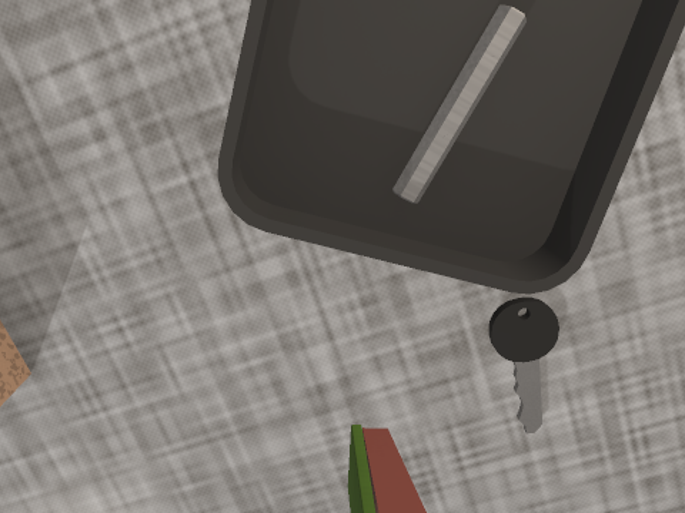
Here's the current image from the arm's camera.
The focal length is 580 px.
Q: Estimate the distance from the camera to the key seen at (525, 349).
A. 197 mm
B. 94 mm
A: A. 197 mm
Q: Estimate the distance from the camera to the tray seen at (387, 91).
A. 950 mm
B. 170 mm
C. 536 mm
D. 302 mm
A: B. 170 mm
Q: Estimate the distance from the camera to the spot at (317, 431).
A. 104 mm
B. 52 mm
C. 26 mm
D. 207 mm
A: D. 207 mm
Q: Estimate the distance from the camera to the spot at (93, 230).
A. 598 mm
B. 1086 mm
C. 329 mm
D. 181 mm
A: D. 181 mm
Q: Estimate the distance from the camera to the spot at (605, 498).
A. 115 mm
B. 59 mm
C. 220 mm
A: C. 220 mm
